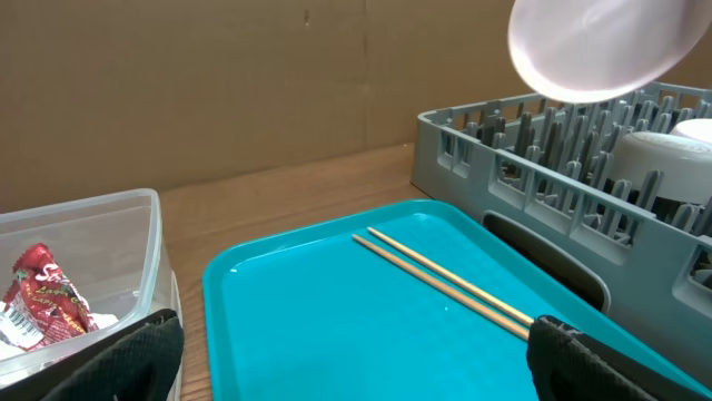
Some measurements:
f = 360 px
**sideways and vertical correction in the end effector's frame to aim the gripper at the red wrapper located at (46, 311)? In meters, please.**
left 0.212 m and down 0.102 m

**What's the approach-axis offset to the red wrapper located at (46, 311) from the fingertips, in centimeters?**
11.5 cm

